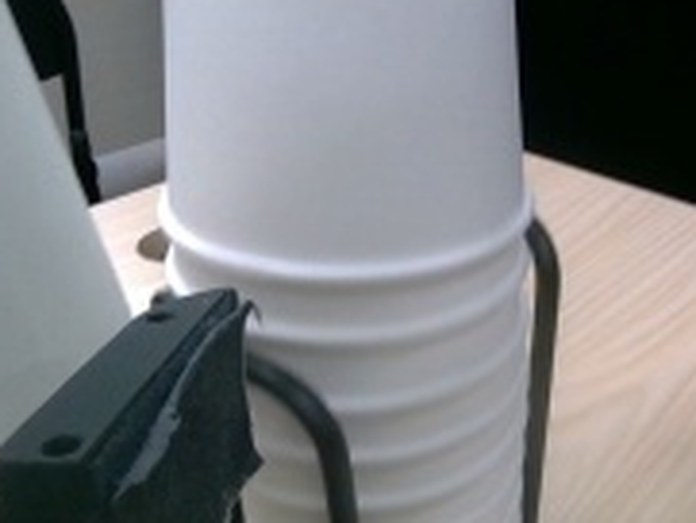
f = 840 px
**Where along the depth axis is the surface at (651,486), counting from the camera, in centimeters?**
About 30.9 cm

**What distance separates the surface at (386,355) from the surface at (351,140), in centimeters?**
About 4.6 cm

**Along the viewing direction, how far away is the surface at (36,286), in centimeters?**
About 12.0 cm

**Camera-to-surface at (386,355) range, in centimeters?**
About 17.7 cm

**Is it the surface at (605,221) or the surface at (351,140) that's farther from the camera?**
The surface at (605,221)

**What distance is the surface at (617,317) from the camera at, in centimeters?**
About 41.3 cm

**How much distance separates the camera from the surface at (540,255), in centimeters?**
About 21.6 cm

